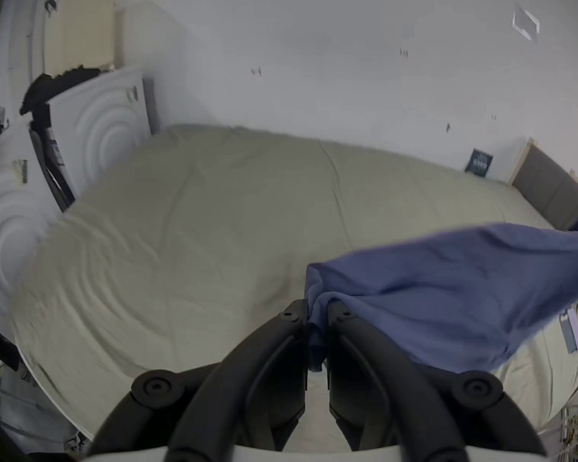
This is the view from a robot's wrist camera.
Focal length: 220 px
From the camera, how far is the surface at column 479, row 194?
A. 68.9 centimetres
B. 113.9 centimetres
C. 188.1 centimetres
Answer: A.
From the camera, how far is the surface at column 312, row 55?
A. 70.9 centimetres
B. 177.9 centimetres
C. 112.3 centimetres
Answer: A.
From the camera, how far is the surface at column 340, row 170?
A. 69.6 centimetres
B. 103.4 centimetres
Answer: A.
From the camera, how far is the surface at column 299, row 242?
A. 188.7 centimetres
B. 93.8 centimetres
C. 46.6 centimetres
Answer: C.
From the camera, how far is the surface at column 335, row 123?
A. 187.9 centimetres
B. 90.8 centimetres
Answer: B.
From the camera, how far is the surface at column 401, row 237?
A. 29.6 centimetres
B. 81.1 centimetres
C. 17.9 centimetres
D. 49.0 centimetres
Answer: D.
